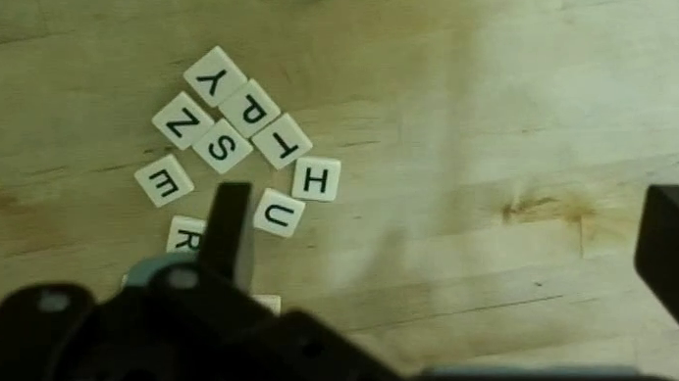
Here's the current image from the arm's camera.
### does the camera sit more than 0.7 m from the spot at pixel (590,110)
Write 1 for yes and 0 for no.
0

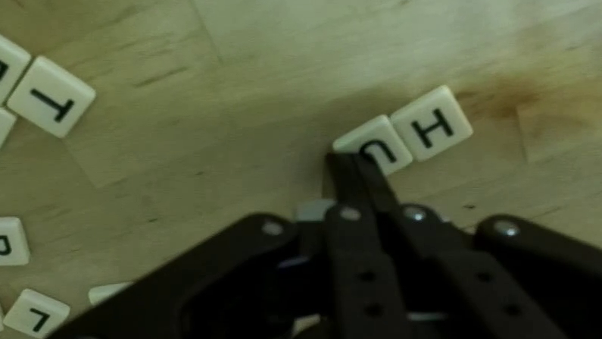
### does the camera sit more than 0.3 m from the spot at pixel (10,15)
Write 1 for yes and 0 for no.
0

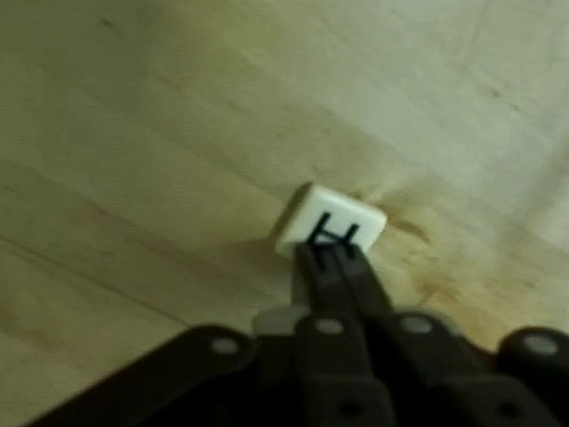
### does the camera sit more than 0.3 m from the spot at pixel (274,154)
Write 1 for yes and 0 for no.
0

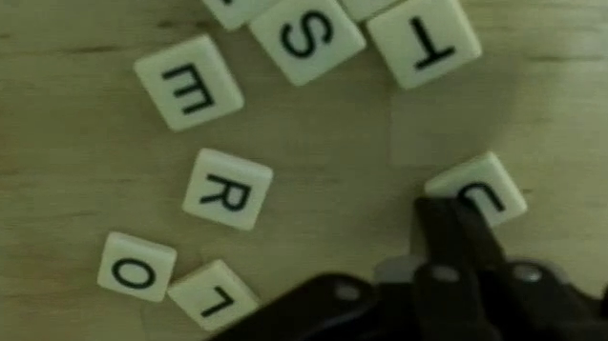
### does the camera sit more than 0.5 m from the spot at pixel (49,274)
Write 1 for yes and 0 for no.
0

